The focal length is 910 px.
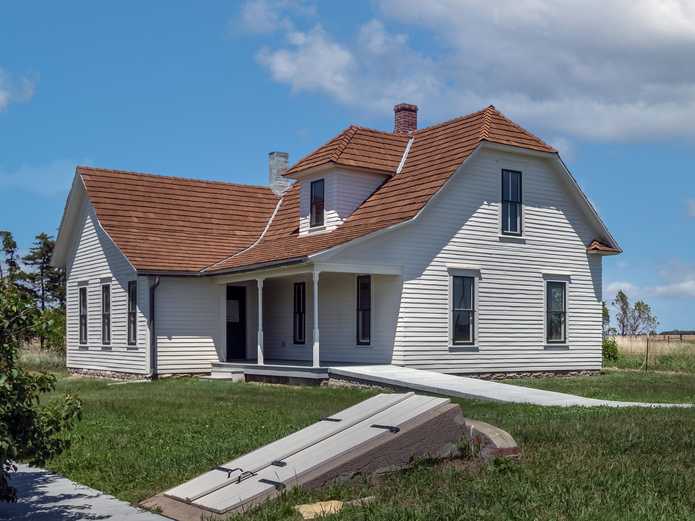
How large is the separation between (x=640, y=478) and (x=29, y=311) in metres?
5.51

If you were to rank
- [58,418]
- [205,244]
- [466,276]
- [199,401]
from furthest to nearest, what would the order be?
[205,244] > [466,276] > [199,401] > [58,418]

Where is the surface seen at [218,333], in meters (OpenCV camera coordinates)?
(-3.66, 2.07, 26.04)

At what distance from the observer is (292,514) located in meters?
7.41

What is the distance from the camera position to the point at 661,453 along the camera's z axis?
922 centimetres

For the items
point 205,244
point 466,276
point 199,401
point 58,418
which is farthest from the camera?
point 205,244

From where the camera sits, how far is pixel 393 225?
2149 centimetres

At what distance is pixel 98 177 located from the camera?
2784 cm

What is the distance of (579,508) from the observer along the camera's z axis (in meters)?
7.14

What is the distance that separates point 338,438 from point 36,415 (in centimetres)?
276

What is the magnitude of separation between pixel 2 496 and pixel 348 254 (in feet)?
45.3

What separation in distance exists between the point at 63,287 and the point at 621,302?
3702 centimetres

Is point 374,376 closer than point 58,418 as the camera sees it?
No

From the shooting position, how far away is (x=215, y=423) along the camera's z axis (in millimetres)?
13316

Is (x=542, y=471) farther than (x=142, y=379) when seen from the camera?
No

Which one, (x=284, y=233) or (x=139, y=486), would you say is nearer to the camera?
(x=139, y=486)

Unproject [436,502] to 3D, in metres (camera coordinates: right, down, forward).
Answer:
(0.73, 1.97, 7.37)

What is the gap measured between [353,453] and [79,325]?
23213 mm

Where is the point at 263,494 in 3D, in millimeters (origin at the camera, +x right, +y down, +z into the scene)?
(-720, 2008, 7868)

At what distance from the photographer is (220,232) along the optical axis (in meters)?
28.4

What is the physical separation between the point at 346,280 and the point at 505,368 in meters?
4.79

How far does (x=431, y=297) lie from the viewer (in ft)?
73.9

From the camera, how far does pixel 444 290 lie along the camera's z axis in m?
22.7
